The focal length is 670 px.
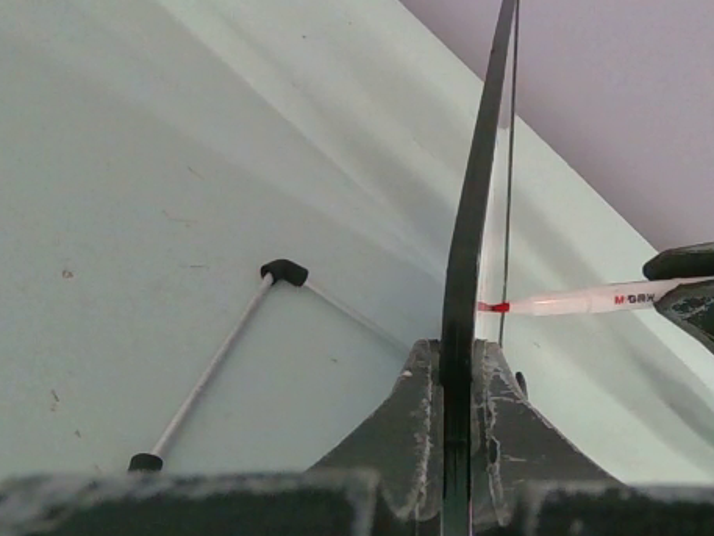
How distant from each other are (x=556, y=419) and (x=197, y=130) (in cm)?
28.6

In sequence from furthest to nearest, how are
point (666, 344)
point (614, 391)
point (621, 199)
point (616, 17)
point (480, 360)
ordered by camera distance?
point (621, 199) > point (616, 17) > point (666, 344) > point (614, 391) > point (480, 360)

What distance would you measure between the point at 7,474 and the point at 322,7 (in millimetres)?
499

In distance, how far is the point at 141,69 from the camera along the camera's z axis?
1.347 feet

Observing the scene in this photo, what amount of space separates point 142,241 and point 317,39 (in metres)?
0.31

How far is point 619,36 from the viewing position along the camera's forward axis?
2.364ft

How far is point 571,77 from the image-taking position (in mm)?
760

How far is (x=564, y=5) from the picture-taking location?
728 mm

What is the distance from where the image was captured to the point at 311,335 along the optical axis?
352mm

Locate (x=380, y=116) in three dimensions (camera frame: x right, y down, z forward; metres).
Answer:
(0.021, -0.123, 0.553)

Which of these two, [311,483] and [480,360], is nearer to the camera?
[311,483]

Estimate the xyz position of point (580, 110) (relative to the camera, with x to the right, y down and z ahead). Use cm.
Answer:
(26.7, -18.9, 77.3)

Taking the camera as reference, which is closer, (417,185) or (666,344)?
(417,185)

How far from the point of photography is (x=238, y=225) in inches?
14.74

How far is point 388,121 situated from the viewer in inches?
21.86

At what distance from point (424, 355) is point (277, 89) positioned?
1.283 feet

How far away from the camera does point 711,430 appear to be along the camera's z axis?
1.824 feet

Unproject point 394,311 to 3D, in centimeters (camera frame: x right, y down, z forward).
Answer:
(2.4, 2.6, 40.4)

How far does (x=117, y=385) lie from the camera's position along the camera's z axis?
0.911 feet

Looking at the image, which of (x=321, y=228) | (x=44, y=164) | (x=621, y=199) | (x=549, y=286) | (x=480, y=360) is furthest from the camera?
(x=621, y=199)

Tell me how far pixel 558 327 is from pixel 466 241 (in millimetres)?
408

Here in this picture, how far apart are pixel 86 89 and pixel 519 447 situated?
35.0cm

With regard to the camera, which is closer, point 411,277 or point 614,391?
point 411,277
